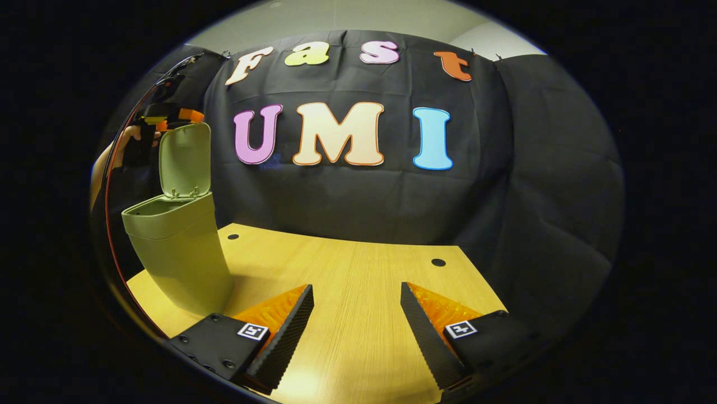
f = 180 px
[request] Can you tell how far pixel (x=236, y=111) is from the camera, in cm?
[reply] 60.7
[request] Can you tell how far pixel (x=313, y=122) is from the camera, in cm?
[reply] 62.7
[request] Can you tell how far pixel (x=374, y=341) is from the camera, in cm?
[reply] 28.6
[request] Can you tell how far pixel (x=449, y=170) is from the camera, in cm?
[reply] 64.5
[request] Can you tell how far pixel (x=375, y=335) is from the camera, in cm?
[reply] 30.5
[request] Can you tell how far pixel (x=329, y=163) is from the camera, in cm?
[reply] 68.3
